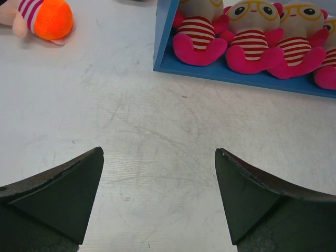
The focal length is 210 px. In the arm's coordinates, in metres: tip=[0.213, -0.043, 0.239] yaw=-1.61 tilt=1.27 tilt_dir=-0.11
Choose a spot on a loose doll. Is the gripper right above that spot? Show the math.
Loose doll: pixel (45, 19)
Spot straight below the gripper: (136, 184)
Error right in the image: about -0.184 m
Error up in the image: about 0.274 m
Image right, in the arm's axes = (cos(yaw), sin(yaw)) = (cos(-1.61), sin(-1.61)) = (-0.039, -0.999)
Image up, in the arm's axes = (-sin(yaw), cos(yaw)) = (0.999, -0.039)
Move = error right * image right + error up * image up = -0.184 * (-0.039, -0.999) + 0.274 * (0.999, -0.039) = (0.281, 0.173) m
Goal = tip + move = (0.213, -0.043) + (0.281, 0.173) = (0.494, 0.130) m
Length of the move = sqrt(0.281^2 + 0.173^2) = 0.330 m
Lined up (within 0.02 m)? 0.330 >= 0.02, so no
